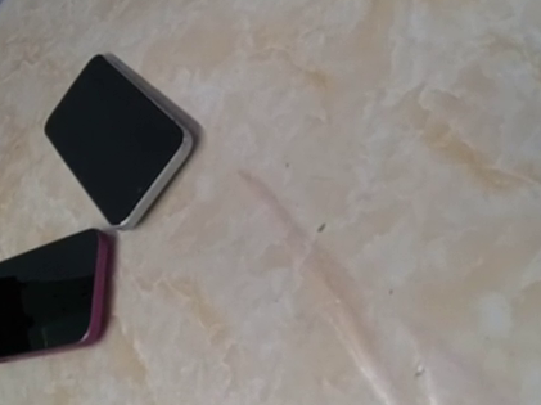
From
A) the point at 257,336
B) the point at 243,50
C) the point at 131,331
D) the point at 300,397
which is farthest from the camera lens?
the point at 243,50

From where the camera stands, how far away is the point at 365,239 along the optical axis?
28.6 cm

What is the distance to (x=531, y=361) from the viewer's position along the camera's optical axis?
22.7 centimetres

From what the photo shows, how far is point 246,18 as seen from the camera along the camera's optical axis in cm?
38.7

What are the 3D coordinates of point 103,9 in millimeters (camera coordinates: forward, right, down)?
(490, -130, -150)

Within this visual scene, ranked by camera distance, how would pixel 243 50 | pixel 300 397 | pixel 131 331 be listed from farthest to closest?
pixel 243 50 > pixel 131 331 > pixel 300 397

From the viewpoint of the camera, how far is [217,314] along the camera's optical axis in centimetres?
31.9

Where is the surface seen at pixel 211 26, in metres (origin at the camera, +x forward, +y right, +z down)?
(0.403, -0.037, -0.110)

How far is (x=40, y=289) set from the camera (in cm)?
39.3

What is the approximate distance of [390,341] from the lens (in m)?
0.262

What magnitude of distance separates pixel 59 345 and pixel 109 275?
0.050m

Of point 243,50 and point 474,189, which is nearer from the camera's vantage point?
point 474,189

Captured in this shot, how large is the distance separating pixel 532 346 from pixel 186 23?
0.971ft

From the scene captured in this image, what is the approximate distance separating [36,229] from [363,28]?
0.256m

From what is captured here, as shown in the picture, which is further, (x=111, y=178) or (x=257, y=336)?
(x=111, y=178)

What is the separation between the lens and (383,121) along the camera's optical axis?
303mm

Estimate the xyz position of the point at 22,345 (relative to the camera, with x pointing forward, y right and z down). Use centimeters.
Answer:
(38.6, -15.4, 8.8)

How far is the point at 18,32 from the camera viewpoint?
1.861ft

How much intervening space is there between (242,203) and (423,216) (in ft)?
0.329

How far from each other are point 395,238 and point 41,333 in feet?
0.736

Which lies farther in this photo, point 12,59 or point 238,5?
point 12,59

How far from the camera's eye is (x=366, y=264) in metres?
0.282

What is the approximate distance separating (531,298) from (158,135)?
0.228 metres
